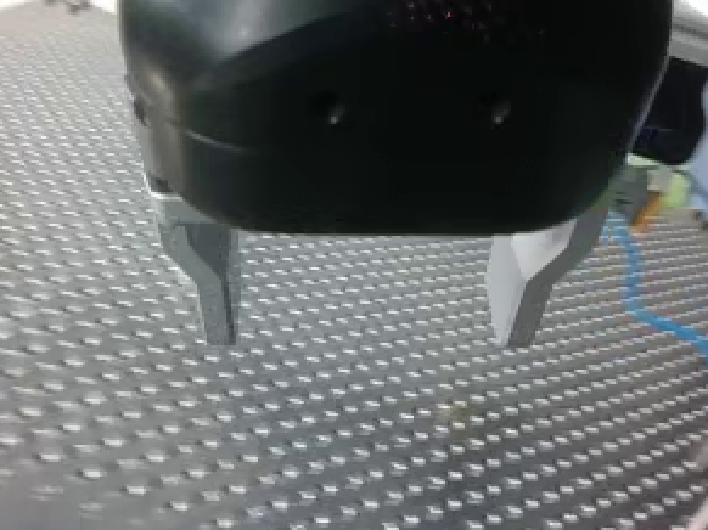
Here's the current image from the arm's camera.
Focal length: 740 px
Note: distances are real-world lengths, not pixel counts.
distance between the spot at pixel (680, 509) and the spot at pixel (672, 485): 1.9 centimetres
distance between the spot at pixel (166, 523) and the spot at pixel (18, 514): 5.8 centimetres
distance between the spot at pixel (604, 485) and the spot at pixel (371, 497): 14.0 centimetres
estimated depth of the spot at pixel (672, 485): 42.3 centimetres
